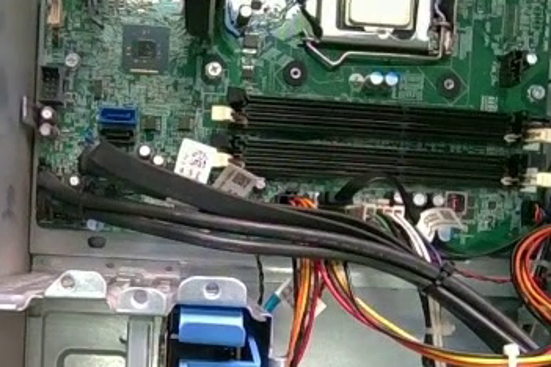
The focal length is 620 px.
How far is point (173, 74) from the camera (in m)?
0.294
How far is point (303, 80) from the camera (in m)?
0.297
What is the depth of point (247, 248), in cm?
23.0
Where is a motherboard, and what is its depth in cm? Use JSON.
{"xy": [313, 43], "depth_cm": 29.5}
